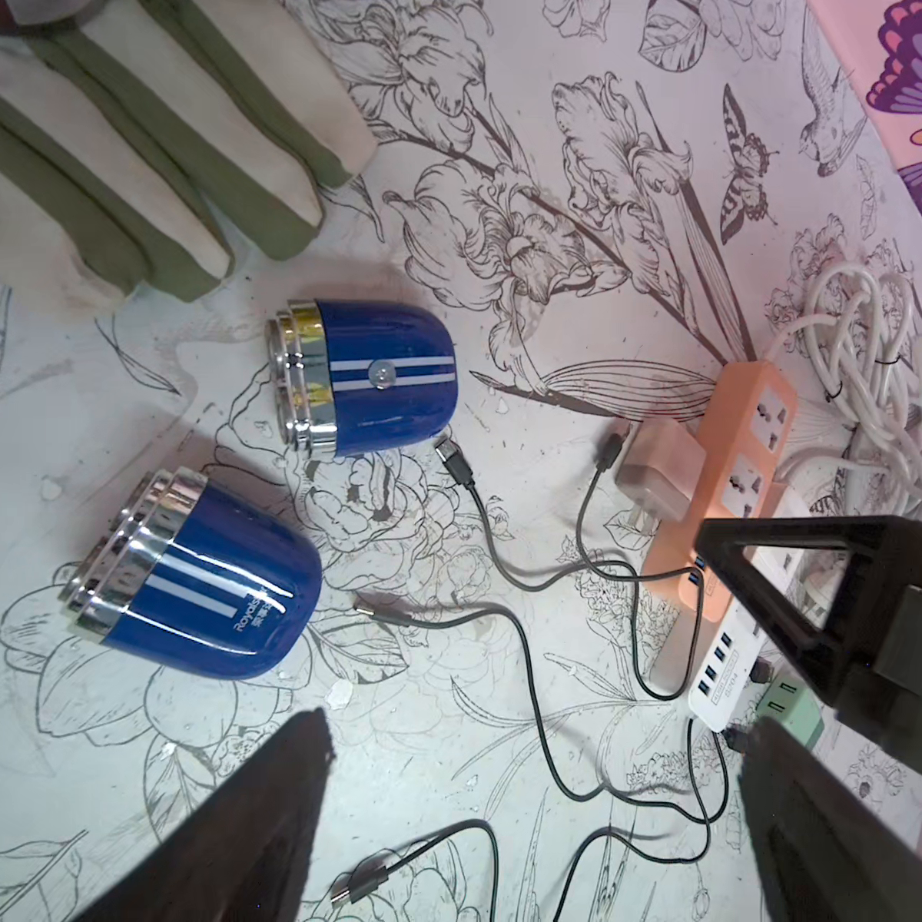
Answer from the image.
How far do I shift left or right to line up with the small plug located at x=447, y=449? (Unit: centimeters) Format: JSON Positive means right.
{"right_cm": -4.4}

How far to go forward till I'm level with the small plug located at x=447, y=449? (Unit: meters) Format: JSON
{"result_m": 0.161}

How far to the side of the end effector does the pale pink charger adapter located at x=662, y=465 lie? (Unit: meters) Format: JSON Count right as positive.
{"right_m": 0.071}

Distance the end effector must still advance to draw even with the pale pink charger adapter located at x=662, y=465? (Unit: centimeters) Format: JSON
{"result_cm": 19.7}

